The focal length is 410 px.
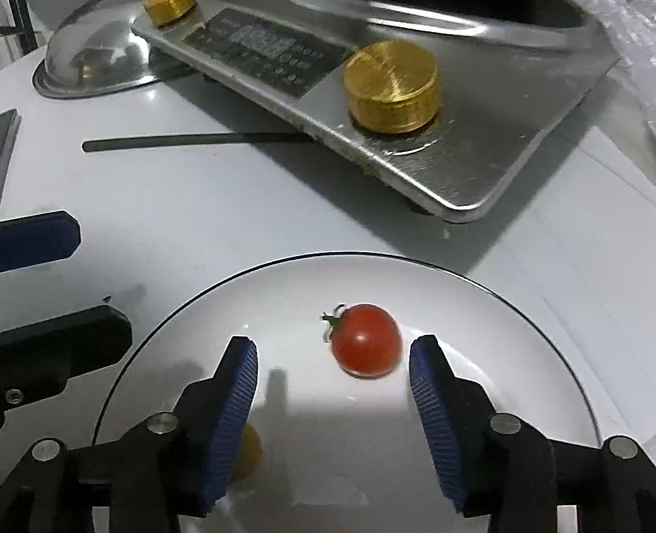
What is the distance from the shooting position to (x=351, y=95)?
5.94 inches

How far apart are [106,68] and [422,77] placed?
1.260 feet

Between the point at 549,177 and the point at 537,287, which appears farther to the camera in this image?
the point at 549,177

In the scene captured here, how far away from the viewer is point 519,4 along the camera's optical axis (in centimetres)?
22.1

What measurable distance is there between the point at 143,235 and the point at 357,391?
0.487 feet

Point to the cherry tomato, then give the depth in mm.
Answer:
(366,340), 149 mm

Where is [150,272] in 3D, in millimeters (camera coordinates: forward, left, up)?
(203, 94, -4)

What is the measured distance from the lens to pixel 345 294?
16.9 centimetres

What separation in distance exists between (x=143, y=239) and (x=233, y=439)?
6.38 inches

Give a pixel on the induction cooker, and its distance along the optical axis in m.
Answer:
(406, 95), 0.141 m

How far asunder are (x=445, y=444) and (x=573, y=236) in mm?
194

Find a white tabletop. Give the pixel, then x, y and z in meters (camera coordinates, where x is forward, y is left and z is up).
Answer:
(219,229), at (0.221, 0.060, 0.020)

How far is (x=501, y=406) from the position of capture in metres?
0.145

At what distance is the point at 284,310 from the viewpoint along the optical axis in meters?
0.167

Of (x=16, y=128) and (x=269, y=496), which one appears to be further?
(x=16, y=128)

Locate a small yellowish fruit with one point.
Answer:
[249, 452]

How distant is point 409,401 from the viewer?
0.507 feet

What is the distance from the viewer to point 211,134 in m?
0.271

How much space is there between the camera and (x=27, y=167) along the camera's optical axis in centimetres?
26.5

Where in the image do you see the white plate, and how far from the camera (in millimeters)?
(533, 335), 143 millimeters

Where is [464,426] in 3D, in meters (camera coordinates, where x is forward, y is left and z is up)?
(0.079, -0.029, -0.034)

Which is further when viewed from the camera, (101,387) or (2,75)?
(2,75)
